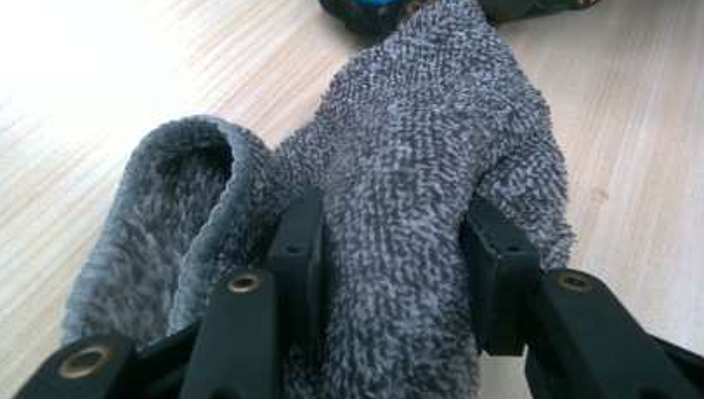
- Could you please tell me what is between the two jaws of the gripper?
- A fuzzy grey cloth
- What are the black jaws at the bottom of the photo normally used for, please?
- Gripping and holding objects
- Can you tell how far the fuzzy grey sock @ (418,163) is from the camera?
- The distance from the camera to the fuzzy grey sock @ (418,163) comes out to 0.084 m.
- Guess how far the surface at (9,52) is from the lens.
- From the viewpoint of this photo, the surface at (9,52) is 0.166 m away.
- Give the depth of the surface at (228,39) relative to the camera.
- The distance from the camera to the surface at (228,39) is 0.171 m.
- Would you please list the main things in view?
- A fuzzy grey cloth, black gripper jaws, a light wood-grain surface and a partly visible dark object with a blue part
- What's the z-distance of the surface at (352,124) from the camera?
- The distance between the lens and the surface at (352,124) is 0.104 m.
